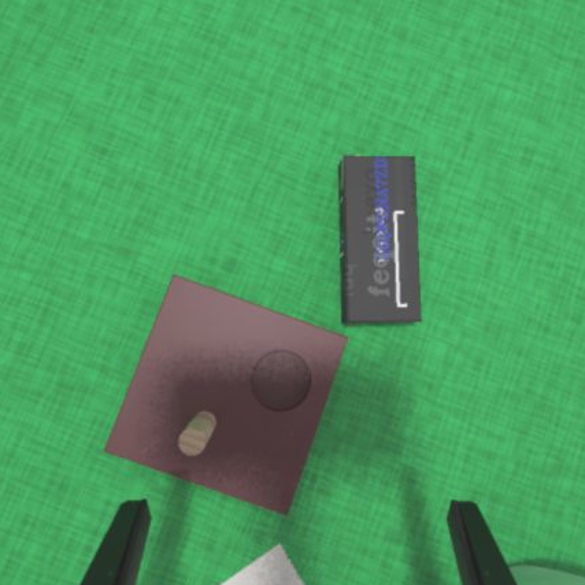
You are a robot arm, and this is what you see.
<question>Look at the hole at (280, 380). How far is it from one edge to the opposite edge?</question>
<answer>22 millimetres.</answer>
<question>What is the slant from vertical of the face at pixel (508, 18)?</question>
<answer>90°.</answer>
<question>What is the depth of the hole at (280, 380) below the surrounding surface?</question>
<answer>5 millimetres.</answer>
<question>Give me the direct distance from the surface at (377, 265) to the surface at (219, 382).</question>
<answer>71 millimetres.</answer>
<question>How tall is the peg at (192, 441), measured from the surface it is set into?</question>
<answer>33 millimetres.</answer>
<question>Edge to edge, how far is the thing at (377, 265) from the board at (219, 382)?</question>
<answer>4 millimetres.</answer>
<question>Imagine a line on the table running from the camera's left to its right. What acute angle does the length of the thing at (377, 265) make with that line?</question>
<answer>89°.</answer>
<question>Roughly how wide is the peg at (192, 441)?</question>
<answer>8 millimetres.</answer>
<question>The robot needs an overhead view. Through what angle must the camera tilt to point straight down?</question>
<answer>5°.</answer>
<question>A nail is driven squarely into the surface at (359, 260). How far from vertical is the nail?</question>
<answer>0°.</answer>
